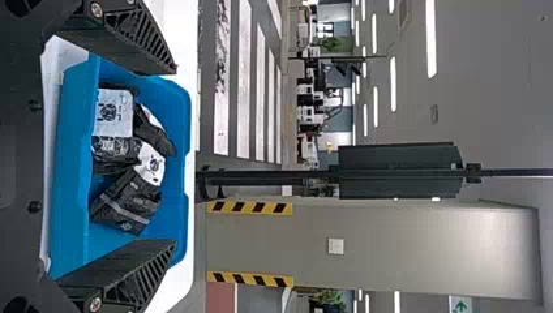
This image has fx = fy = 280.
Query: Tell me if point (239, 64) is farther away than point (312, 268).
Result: Yes
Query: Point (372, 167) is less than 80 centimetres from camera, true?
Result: No
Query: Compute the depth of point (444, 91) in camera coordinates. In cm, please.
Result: 392 centimetres
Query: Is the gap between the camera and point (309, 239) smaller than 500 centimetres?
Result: Yes
